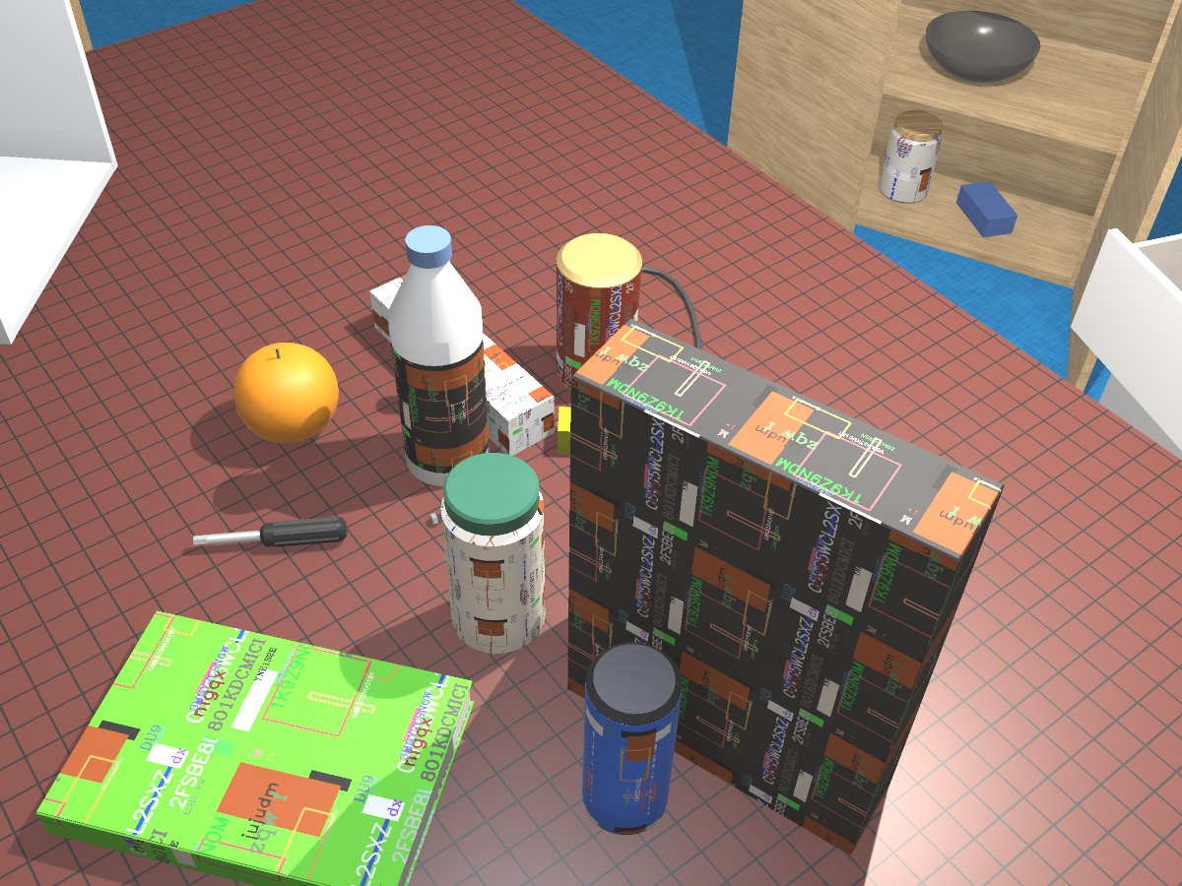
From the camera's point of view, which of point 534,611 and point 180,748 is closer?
point 180,748

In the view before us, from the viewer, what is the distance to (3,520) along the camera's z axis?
930mm

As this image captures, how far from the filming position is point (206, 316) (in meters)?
1.094

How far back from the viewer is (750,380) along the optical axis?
633 mm

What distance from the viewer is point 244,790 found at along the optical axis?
755 mm

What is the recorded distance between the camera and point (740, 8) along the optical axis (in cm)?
278.1

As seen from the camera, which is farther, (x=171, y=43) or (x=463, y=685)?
(x=171, y=43)

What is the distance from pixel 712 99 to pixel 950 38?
0.546 meters

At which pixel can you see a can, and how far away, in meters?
(629,736), 0.681 meters

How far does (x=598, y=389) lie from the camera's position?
62.7 centimetres

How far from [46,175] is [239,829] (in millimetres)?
755

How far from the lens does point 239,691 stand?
2.634ft

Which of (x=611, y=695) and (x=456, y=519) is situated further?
(x=456, y=519)

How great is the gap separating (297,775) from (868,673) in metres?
0.352

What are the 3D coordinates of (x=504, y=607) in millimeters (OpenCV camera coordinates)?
(-56, 107, 814)

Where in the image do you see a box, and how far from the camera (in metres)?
(765, 569), 0.637 metres

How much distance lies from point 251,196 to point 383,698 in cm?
61.1

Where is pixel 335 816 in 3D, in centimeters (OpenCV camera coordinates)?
(-15.1, 22.1, 74.5)

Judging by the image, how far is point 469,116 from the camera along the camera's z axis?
132.4cm
